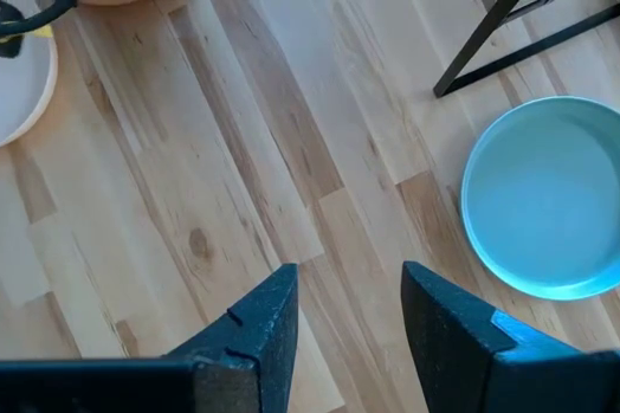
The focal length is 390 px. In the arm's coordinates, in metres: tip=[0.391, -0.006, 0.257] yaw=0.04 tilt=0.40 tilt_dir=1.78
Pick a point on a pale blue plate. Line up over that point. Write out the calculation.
Pale blue plate: at (562, 194)
Spot straight below the gripper: (346, 242)
Error right in the picture ≈ 0.207 m
Error up in the picture ≈ 0.048 m
Picture right, in the arm's axes = (cos(yaw), sin(yaw)) = (cos(0.04), sin(0.04)) = (0.999, 0.040)
Picture up, in the arm's axes = (-sin(yaw), cos(yaw)) = (-0.040, 0.999)
Move = error right × picture right + error up × picture up = 0.207 × (0.999, 0.040) + 0.048 × (-0.040, 0.999) = (0.205, 0.056) m
New position = tip + move = (0.391, -0.006) + (0.205, 0.056) = (0.596, 0.050) m
Distance to move = √(0.205² + 0.056²) = 0.213 m
Lined up to begin with (within 0.02 m)? 0.213 ≥ 0.02, so no
